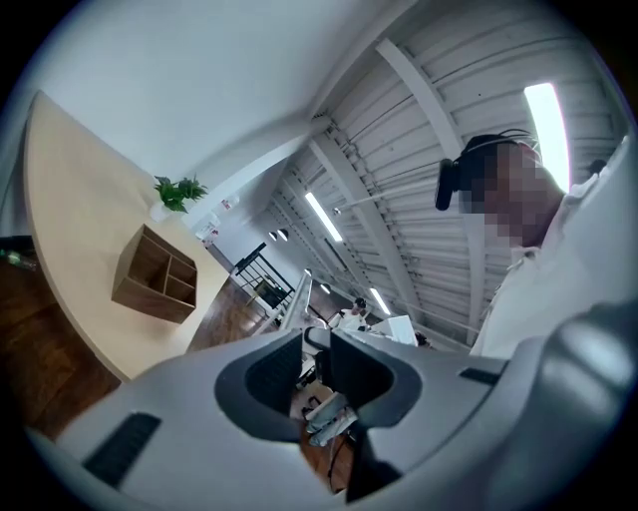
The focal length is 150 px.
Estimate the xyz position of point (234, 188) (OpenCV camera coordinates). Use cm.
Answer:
(-104.8, -83.5, 163.8)

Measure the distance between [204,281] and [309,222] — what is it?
3.780 meters

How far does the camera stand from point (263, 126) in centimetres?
125.3

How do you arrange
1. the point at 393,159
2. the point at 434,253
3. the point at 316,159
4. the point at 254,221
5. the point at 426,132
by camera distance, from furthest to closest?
1. the point at 254,221
2. the point at 316,159
3. the point at 434,253
4. the point at 393,159
5. the point at 426,132

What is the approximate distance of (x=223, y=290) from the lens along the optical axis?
2.381 meters

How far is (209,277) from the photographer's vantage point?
66.3cm

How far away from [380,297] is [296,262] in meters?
2.585

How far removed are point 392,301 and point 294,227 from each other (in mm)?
3462

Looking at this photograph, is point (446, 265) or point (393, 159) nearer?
point (393, 159)

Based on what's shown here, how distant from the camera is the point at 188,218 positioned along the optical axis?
4.240 feet

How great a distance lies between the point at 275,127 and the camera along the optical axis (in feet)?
4.624

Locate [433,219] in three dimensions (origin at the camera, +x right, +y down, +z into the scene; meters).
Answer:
(1.564, -0.498, 1.753)

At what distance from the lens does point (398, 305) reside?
3611 millimetres

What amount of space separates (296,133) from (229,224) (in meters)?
3.248

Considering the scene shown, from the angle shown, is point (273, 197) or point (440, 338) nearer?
point (440, 338)

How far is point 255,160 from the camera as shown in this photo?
1.392 m

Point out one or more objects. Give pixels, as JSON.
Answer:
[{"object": "box", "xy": [156, 274]}]

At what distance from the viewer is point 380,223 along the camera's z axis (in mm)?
2433
